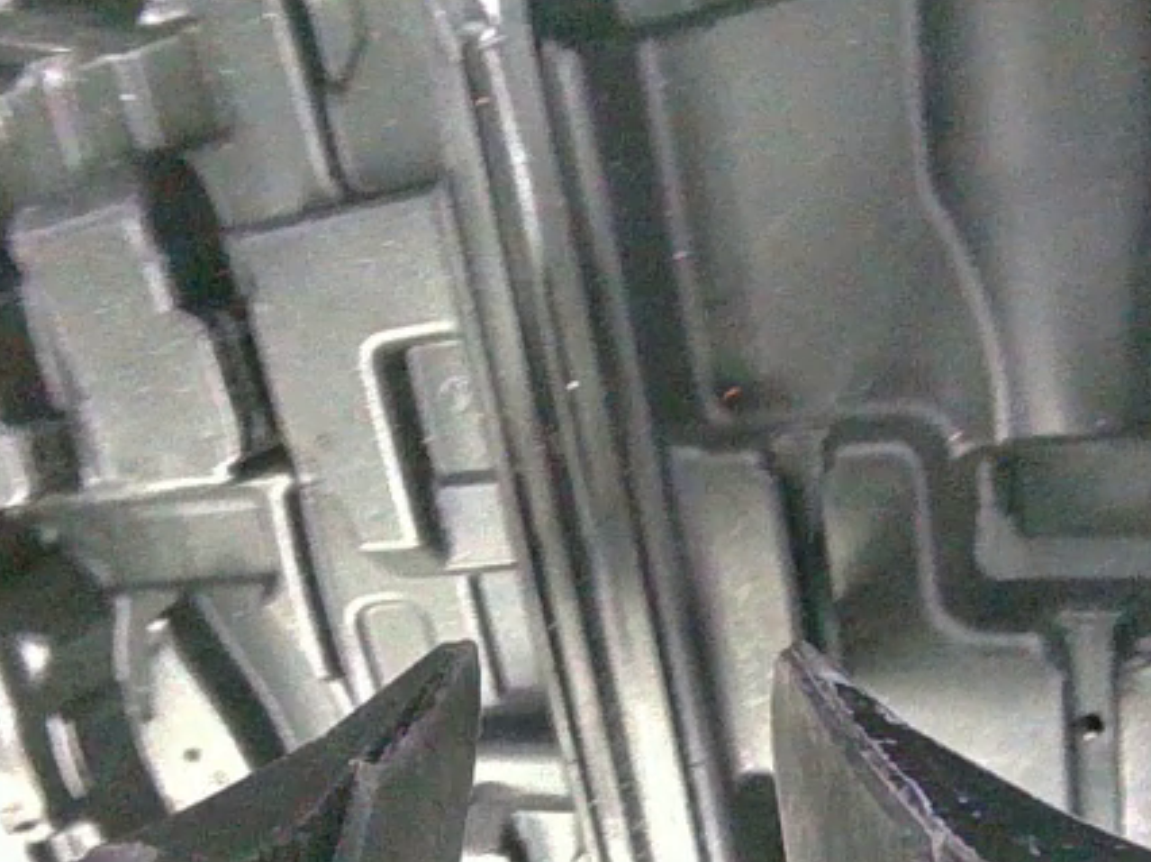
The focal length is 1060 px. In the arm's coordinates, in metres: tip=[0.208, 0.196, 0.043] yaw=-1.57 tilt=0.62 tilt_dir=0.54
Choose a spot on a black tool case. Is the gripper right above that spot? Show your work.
Black tool case: pixel (933, 276)
Going straight down, the gripper lands at: (637, 648)
Error right in the image ~ 0.037 m
Error up in the image ~ 0.053 m
Image right, in the arm's axes = (cos(yaw), sin(yaw)) = (cos(-1.57), sin(-1.57)) = (0.001, -1.000)
Image up, in the arm's axes = (-sin(yaw), cos(yaw)) = (1.000, 0.001)
Move = error right * image right + error up * image up = 0.037 * (0.001, -1.000) + 0.053 * (1.000, 0.001) = (0.053, -0.037) m
Goal = tip + move = (0.208, 0.196) + (0.053, -0.037) = (0.261, 0.159) m
Distance to move = sqrt(0.053**2 + (-0.037)**2) = 0.065 m
Lined up (within 0.02 m)? 0.065 >= 0.02, so no
